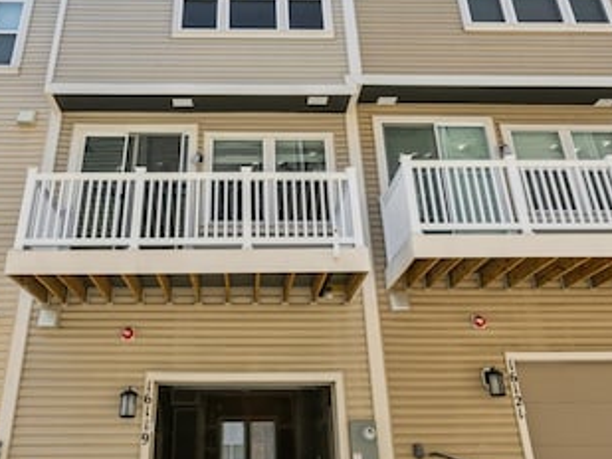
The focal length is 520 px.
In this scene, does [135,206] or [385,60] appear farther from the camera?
[385,60]

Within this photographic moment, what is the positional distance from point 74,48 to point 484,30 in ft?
20.8

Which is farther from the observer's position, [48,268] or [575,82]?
[575,82]

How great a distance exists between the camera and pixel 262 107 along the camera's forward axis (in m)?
7.71

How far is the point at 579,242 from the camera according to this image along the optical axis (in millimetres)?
6195

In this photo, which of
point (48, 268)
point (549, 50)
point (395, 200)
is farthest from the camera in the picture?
point (549, 50)

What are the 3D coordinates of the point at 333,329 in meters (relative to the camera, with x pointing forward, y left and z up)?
(6.88, -0.31, -1.23)

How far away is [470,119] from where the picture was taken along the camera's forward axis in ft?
26.6

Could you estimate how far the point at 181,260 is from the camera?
18.9 feet

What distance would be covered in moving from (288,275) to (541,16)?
6028 millimetres

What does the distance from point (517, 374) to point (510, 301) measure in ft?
2.94

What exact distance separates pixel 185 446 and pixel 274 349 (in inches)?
290

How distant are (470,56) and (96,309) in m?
6.50

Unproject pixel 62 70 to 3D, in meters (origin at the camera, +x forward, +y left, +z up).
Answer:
(7.19, 3.60, 2.35)

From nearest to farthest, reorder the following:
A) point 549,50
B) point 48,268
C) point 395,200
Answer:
point 48,268 → point 395,200 → point 549,50

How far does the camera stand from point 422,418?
669 cm

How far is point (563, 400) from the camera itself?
23.4 ft

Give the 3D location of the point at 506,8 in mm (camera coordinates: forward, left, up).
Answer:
(8404, -3182, 3583)

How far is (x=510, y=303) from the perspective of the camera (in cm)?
727

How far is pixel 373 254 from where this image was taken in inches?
284

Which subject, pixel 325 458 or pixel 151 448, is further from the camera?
pixel 325 458

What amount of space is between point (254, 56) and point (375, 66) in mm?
1825

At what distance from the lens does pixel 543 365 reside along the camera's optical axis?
7172 mm
